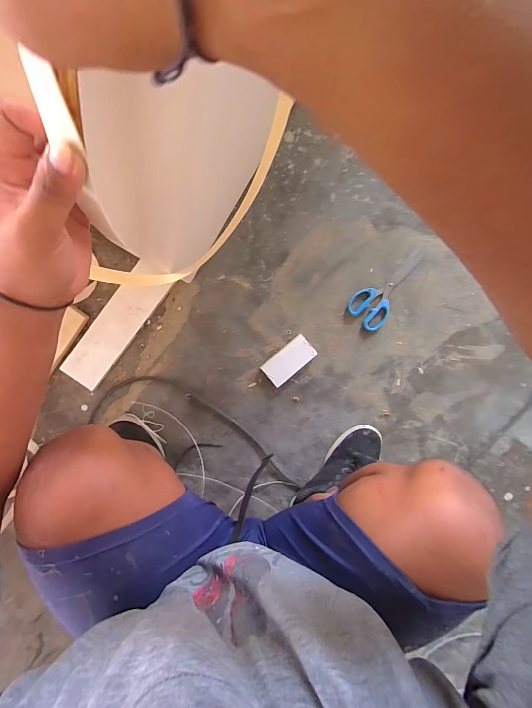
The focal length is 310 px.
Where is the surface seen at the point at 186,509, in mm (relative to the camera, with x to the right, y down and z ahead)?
(-95, 186, 371)

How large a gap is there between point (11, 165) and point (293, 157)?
1.699 ft

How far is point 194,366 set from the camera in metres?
0.643

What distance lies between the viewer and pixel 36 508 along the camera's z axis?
0.867 feet

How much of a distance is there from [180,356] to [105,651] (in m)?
0.481

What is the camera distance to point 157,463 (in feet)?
1.132

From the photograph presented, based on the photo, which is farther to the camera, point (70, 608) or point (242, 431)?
point (242, 431)

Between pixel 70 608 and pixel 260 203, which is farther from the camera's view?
pixel 260 203

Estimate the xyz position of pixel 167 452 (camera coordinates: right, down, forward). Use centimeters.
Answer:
(-21.2, 21.2, 67.0)

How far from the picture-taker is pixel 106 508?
0.274 metres

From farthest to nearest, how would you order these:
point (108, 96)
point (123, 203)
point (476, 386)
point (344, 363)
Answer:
point (476, 386) → point (344, 363) → point (123, 203) → point (108, 96)

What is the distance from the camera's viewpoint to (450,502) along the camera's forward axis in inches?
11.41

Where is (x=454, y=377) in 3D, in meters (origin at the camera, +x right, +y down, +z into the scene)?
(0.435, 0.054, 0.715)

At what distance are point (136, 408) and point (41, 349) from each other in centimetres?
42.8

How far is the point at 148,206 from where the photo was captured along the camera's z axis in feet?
0.890

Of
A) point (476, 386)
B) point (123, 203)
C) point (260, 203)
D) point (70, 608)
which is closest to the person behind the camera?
point (123, 203)

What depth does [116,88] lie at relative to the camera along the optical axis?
6.75 inches

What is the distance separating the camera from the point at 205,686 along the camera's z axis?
0.167 m

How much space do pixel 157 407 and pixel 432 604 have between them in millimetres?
548

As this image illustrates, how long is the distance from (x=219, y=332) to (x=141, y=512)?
1.276ft

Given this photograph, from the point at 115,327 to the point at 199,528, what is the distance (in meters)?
0.402

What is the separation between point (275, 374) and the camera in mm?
644
